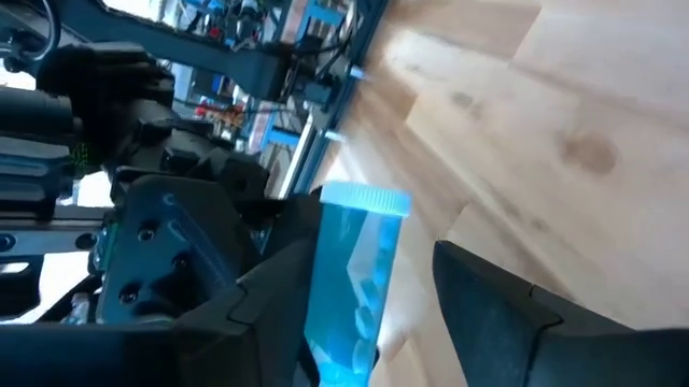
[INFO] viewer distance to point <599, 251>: 177 millimeters.
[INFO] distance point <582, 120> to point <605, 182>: 41 millimeters.
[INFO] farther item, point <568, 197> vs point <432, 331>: Point <432, 331>.
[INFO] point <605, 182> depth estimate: 181 millimeters.
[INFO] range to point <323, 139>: 599 millimeters.
